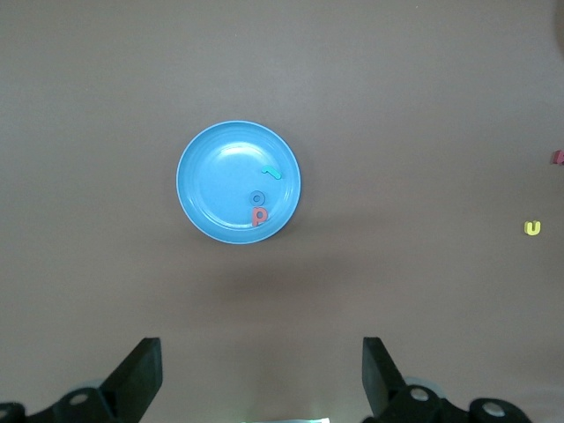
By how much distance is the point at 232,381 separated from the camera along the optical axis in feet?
2.082

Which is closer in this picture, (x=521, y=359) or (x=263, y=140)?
(x=263, y=140)

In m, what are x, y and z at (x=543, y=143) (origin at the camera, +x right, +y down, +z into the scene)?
(0.436, -0.122, 0.571)

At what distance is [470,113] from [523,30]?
145 mm

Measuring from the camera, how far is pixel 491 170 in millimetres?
577

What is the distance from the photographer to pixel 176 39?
52.5 centimetres

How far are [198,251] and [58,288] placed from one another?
0.843 feet

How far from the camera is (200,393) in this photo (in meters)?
0.638

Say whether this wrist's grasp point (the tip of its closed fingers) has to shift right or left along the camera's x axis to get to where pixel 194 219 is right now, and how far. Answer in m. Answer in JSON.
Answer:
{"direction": "left", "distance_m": 0.137}

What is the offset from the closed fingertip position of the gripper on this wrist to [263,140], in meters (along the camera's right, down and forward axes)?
(-0.024, -0.182, 0.383)

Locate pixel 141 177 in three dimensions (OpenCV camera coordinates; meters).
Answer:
(-0.237, -0.062, 0.562)

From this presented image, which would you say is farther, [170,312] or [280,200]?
[170,312]

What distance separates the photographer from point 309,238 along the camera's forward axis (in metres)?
0.589

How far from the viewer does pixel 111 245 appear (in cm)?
58.1

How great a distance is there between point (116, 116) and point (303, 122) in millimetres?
300

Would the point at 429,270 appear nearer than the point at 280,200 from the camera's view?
No

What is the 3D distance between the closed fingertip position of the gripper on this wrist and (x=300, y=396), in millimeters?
557

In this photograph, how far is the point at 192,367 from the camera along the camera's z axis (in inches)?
24.70

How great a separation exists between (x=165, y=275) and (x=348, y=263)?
12.63 inches

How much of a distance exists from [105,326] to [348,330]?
43.9cm

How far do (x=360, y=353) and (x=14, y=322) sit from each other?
626 millimetres

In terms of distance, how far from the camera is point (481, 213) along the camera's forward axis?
590mm

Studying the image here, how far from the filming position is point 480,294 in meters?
0.618

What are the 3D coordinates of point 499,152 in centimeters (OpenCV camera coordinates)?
(36.2, -10.5, 57.2)

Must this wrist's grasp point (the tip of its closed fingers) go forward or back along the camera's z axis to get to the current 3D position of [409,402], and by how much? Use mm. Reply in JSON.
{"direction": "back", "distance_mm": 64}
